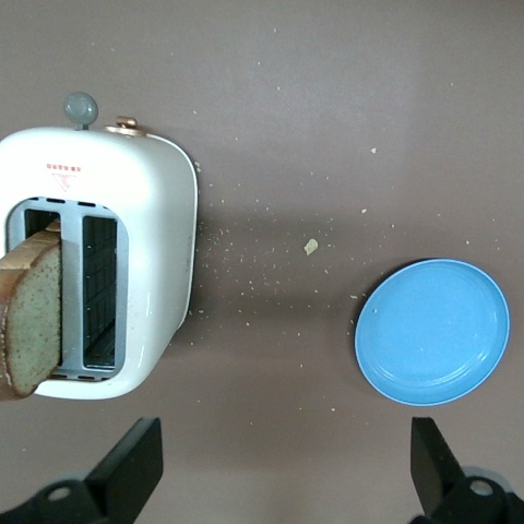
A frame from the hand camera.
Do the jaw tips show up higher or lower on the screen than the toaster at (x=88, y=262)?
lower
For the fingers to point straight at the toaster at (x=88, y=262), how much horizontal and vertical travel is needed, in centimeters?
17.3 left; 5.0 up
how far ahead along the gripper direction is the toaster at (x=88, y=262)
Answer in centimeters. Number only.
18.1
